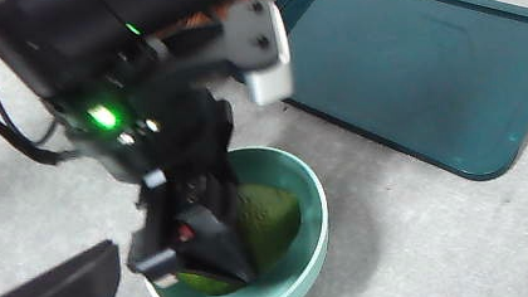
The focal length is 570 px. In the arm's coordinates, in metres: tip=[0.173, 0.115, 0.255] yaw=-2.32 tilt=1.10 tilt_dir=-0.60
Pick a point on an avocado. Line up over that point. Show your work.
Avocado: pixel (268, 218)
Where the gripper would land: below the picture
Gap right in the picture ≈ -0.084 m
Gap up in the picture ≈ 0.120 m
Picture right, in the arm's axes = (cos(yaw), sin(yaw)) = (cos(-2.32), sin(-2.32)) = (-0.681, -0.732)
Picture up, in the arm's axes = (-sin(yaw), cos(yaw)) = (0.732, -0.681)
Move = gap right · picture right + gap up · picture up = -0.084 · (-0.681, -0.732) + 0.120 · (0.732, -0.681) = (0.145, -0.020) m
Goal = tip + move = (0.173, 0.115) + (0.145, -0.020) = (0.318, 0.095) m
Length of the move = √(0.145² + (-0.020)²) = 0.146 m
Already lined up (within 0.02 m)? 0.146 ≥ 0.02, so no
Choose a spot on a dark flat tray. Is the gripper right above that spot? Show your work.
Dark flat tray: pixel (424, 67)
Where the gripper would land: below the picture
Gap right in the picture ≈ 0.019 m
Gap up in the picture ≈ 0.277 m
Picture right, in the arm's axes = (cos(yaw), sin(yaw)) = (cos(-2.32), sin(-2.32)) = (-0.681, -0.732)
Picture up, in the arm's axes = (-sin(yaw), cos(yaw)) = (0.732, -0.681)
Move = gap right · picture right + gap up · picture up = 0.019 · (-0.681, -0.732) + 0.277 · (0.732, -0.681) = (0.190, -0.203) m
Goal = tip + move = (0.173, 0.115) + (0.190, -0.203) = (0.363, -0.088) m
Length of the move = √(0.190² + (-0.203)²) = 0.278 m
Lined up (within 0.02 m)? 0.278 ≥ 0.02, so no
